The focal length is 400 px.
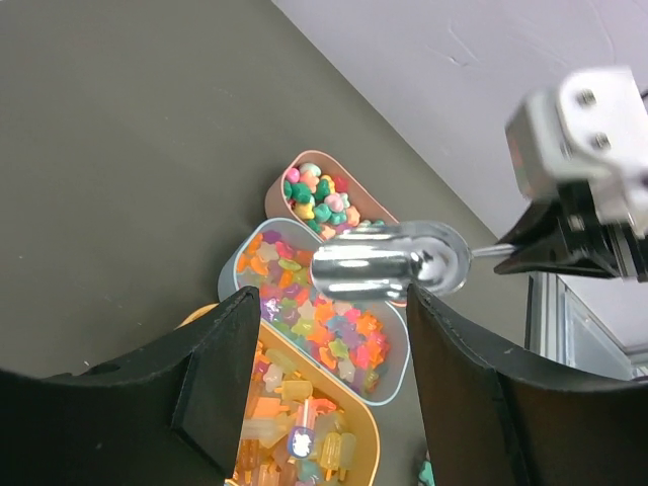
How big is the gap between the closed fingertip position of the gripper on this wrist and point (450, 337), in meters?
0.062

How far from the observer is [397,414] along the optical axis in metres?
0.398

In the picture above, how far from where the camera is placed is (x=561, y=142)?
0.153 metres

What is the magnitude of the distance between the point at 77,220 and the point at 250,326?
0.750 feet

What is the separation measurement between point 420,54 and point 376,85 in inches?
3.30

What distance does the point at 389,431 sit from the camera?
384 mm

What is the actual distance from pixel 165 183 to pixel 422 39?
43.1cm

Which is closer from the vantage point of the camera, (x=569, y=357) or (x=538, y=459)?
(x=538, y=459)

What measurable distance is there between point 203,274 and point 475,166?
1.668ft

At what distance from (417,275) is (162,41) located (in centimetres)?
35.4

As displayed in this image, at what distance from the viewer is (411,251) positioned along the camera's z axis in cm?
28.0

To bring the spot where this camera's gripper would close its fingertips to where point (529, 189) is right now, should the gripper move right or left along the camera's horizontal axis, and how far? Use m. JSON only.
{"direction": "right", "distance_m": 0.084}

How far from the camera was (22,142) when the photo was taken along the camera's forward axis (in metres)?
0.288

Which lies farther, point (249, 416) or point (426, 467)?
point (426, 467)

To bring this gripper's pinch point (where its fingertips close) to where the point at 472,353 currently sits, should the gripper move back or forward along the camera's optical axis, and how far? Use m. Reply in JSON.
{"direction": "back", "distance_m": 0.067}

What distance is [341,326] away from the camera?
0.375 metres

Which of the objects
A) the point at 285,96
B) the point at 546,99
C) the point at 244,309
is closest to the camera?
the point at 244,309

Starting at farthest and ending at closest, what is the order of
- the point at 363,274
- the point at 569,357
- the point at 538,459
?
the point at 569,357, the point at 363,274, the point at 538,459

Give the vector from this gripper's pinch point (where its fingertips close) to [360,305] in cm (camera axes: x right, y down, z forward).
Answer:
(3.1, 4.2, 24.7)

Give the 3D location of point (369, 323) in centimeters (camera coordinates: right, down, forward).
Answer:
(4.0, 8.0, 39.7)

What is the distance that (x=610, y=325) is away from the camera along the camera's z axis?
0.790 m

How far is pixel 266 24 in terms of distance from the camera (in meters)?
0.522

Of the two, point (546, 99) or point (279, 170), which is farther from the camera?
point (279, 170)

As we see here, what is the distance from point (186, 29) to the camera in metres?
0.432

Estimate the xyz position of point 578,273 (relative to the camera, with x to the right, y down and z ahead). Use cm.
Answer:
(17.1, 2.1, 26.9)

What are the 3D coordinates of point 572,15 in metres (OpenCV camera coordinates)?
(0.303, -0.284, 0.488)

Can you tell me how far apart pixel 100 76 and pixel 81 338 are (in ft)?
0.760
